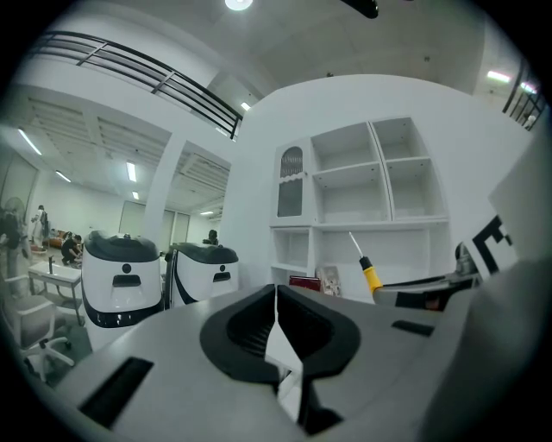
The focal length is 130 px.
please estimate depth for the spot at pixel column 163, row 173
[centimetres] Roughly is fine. Close to 125 centimetres.
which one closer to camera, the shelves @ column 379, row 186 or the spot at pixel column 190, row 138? That would be the shelves @ column 379, row 186.
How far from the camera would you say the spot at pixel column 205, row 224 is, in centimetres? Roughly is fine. 561 centimetres, roughly.
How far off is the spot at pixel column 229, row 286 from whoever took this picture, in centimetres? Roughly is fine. Somewhere near 105 centimetres.
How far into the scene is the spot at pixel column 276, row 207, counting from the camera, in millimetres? 897 millimetres from the camera.
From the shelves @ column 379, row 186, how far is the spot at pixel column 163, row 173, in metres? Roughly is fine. I get 2.10 metres.
